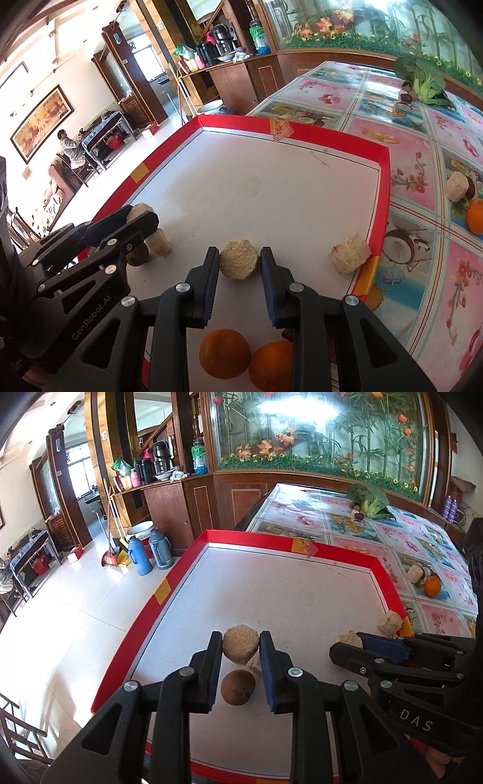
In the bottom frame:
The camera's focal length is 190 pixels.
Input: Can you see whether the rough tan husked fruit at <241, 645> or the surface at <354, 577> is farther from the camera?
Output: My answer is the surface at <354, 577>.
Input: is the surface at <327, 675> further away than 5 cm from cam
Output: Yes.
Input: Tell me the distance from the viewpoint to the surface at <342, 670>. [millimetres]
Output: About 123 mm from the camera.
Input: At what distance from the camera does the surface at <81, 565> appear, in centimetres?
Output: That's 178.9 cm.
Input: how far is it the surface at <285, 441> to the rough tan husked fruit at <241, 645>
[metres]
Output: Straight line: 1.311 m.
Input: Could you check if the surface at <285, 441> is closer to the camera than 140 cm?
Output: Yes.
